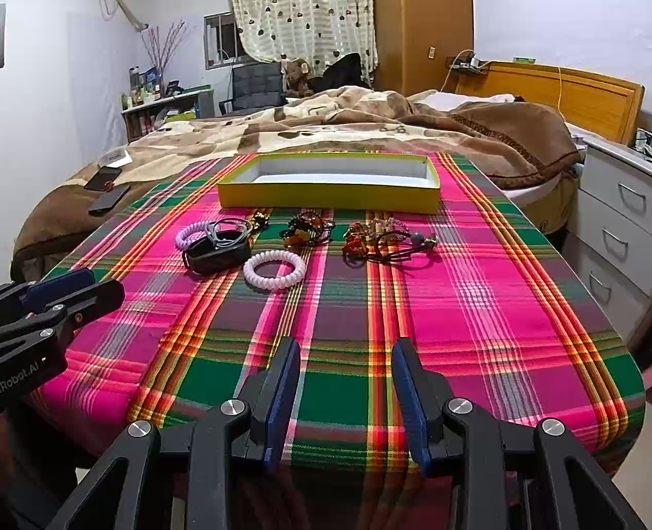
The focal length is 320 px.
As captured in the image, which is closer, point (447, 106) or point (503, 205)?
point (503, 205)

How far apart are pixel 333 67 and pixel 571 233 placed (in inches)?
94.37

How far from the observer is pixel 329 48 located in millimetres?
2369

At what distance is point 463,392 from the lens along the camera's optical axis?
16.0cm

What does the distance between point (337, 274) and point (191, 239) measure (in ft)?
0.599

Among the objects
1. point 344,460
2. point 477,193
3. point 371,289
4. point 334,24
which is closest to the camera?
point 344,460

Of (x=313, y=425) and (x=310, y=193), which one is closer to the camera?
(x=313, y=425)

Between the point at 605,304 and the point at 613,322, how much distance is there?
62mm

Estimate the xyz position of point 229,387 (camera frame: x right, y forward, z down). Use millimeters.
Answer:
(-58, 173, 73)

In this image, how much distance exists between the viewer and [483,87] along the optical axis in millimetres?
1609

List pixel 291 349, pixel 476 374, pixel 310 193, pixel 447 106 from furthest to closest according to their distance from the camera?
1. pixel 447 106
2. pixel 310 193
3. pixel 476 374
4. pixel 291 349

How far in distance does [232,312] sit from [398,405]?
0.449 feet

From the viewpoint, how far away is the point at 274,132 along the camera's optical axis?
1.133 m

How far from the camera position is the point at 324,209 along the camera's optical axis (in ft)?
1.236

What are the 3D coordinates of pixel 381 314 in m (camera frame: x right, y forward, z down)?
(0.039, 0.222, 0.035)

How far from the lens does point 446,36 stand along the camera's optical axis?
168.5cm

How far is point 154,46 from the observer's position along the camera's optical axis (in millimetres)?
2065

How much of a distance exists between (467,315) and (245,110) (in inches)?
98.22

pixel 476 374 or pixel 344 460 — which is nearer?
pixel 344 460

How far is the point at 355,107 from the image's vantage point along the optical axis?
1.361 meters

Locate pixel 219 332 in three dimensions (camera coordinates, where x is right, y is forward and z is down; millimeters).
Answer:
(-76, 213, 48)

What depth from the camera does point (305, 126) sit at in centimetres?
120.7

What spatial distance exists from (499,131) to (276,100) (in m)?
2.009
